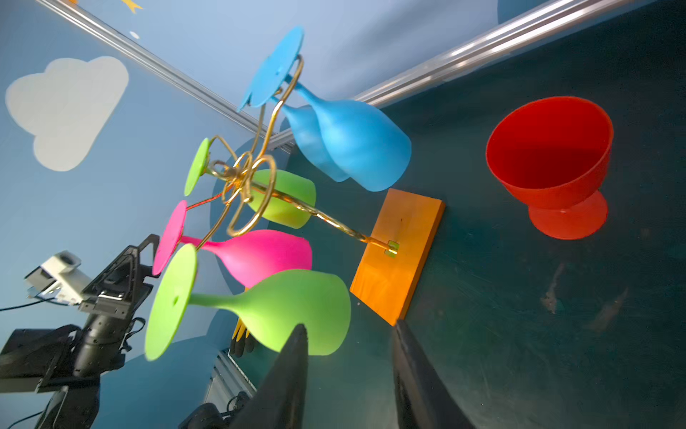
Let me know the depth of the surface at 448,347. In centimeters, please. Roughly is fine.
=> 35
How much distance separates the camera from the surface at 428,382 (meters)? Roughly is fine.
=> 0.07
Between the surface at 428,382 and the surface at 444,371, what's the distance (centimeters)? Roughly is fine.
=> 35
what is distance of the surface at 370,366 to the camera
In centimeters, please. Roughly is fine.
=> 42
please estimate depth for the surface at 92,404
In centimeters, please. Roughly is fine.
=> 38
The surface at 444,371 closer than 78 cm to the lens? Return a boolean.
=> true
